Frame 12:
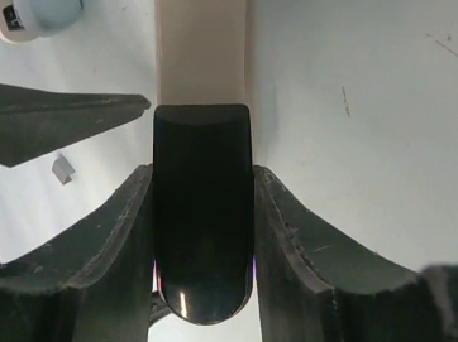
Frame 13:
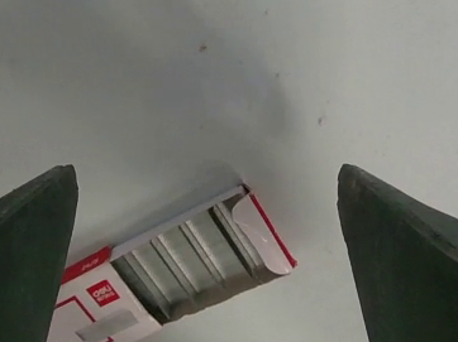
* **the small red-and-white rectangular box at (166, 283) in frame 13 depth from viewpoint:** 19.7 centimetres
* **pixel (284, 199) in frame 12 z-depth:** 11.3 centimetres
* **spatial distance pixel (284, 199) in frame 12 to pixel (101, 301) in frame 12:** 5.0 centimetres
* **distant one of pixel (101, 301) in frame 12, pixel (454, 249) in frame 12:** Pixel (454, 249) in frame 12
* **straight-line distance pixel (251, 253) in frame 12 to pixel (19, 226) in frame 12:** 39.0 centimetres
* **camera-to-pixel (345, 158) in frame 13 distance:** 18.3 centimetres
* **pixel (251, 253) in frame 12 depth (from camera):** 14.4 centimetres
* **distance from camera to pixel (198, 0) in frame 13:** 15.3 centimetres
